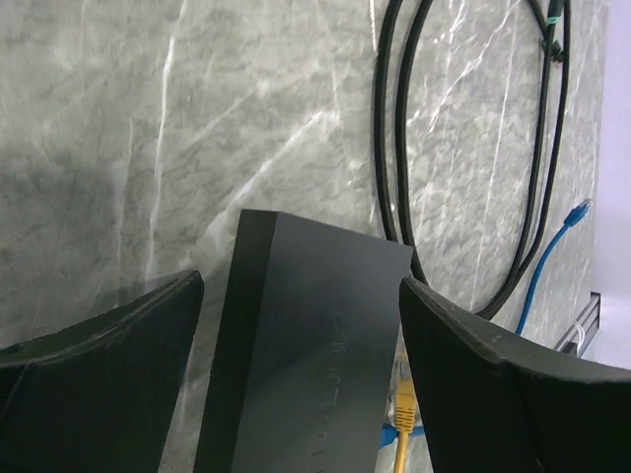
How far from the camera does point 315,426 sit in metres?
0.173

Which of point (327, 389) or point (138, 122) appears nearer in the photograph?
point (138, 122)

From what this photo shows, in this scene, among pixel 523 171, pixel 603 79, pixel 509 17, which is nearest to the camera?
pixel 509 17

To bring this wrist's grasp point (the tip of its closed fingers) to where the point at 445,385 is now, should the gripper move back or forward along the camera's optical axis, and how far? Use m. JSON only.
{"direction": "back", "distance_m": 0.054}

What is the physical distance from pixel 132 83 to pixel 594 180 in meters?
0.714

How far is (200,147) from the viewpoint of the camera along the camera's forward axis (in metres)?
0.151

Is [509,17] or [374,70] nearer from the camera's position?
[374,70]

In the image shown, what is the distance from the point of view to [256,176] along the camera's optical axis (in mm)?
170

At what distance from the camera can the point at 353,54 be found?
0.673ft

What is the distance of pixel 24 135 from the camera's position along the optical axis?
0.112 metres

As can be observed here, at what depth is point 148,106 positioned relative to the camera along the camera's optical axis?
13.6 cm

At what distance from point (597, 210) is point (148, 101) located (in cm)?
76.4

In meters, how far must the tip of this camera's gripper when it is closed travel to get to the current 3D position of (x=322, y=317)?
0.028

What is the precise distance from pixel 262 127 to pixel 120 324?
0.107 metres

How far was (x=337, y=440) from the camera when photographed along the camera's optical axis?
0.608 feet

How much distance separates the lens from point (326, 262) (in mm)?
169

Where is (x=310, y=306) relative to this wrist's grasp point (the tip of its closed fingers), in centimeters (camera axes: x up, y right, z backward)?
(-1.1, 0.4, -1.5)

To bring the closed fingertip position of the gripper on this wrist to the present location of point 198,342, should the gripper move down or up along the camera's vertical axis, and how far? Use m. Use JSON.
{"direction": "down", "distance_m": 0.025}

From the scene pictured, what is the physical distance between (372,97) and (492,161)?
173mm

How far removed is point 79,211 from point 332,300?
10.5 cm

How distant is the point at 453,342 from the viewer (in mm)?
91

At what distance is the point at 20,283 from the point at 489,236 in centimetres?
34.0

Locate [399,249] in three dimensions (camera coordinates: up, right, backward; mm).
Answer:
(-6, 46, -207)

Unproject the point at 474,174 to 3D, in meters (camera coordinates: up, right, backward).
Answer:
(0.053, 0.132, -0.316)

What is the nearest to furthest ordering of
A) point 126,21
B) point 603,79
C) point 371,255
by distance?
point 126,21 → point 371,255 → point 603,79

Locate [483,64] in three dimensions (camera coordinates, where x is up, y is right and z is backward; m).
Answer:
(0.142, 0.138, -0.311)

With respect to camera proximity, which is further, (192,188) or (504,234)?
(504,234)
